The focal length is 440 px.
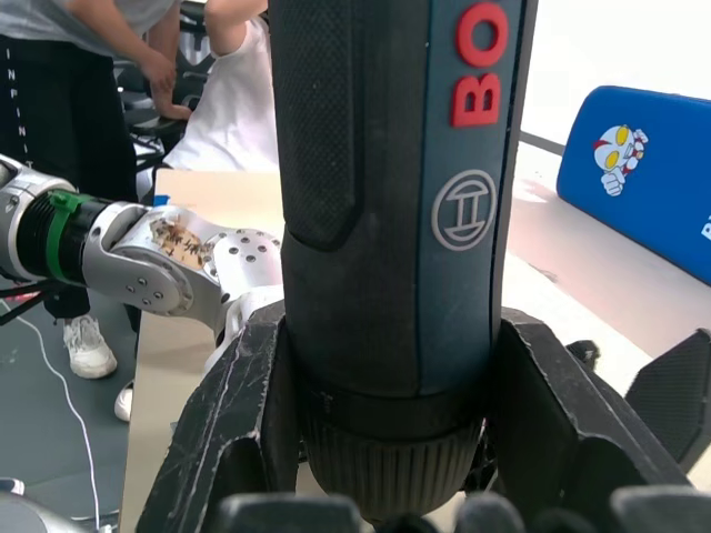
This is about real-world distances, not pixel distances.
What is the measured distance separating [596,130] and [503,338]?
2.377 feet

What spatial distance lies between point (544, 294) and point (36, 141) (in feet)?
3.86

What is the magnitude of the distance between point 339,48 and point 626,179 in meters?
0.69

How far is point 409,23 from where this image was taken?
5.2 cm

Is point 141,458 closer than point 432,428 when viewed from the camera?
No

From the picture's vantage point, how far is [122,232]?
10.52 inches

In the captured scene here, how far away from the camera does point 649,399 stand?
0.15 metres

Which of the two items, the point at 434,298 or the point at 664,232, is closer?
the point at 434,298

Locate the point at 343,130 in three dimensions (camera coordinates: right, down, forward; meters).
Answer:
(-0.002, -0.017, 0.057)

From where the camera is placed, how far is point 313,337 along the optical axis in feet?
0.23

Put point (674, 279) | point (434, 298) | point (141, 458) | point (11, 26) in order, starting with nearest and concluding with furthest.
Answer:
point (434, 298) → point (141, 458) → point (674, 279) → point (11, 26)

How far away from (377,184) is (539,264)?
1.585 feet

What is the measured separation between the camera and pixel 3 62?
950mm

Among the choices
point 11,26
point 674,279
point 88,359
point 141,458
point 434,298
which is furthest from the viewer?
point 88,359

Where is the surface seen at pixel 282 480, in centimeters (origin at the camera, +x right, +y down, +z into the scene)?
(-1.1, 3.2, 6.3)

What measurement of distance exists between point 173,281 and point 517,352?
0.737 feet

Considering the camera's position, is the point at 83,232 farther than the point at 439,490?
Yes

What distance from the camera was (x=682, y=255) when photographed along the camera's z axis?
535mm

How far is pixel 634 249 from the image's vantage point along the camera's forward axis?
583 mm

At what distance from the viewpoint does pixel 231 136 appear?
4.067 feet

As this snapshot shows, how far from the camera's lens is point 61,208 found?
0.852 ft

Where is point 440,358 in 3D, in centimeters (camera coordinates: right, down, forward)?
(1.3, 1.5, 6.7)

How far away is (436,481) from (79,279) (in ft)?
0.87
